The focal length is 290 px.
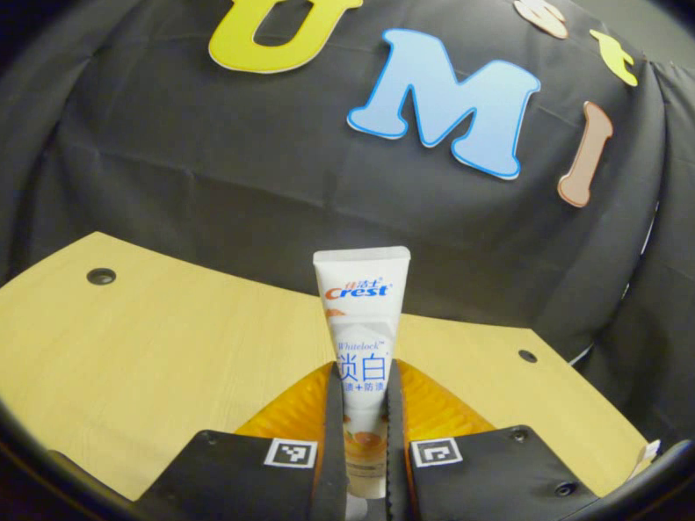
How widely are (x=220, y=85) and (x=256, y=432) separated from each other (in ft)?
1.93

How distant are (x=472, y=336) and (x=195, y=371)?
0.55m

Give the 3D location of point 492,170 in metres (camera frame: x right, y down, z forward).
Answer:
(0.302, -0.211, 0.503)

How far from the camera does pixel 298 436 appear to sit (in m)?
0.08

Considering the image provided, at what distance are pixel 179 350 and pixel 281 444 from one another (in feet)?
1.01

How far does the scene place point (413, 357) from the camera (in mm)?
444

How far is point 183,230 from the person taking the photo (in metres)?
0.51

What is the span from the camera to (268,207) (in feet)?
1.66

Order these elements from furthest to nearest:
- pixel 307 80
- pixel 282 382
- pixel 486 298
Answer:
pixel 486 298 > pixel 307 80 > pixel 282 382

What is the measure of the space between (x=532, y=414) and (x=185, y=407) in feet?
1.71

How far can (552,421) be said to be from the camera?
32.5cm

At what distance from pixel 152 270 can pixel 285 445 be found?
0.51 meters

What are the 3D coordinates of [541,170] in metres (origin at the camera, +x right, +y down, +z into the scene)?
(0.459, -0.240, 0.518)

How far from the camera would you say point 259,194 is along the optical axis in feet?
1.63

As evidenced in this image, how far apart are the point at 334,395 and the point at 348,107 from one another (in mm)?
513

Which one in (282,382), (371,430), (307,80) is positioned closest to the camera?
(371,430)

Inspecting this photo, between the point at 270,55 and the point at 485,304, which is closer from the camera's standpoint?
the point at 270,55

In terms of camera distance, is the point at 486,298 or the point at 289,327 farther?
the point at 486,298

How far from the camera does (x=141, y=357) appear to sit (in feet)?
0.84

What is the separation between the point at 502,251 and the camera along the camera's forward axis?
0.58 metres

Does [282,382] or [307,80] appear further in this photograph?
[307,80]

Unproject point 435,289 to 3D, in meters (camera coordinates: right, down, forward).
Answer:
(0.194, 0.075, 0.599)

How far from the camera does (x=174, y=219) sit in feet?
1.63
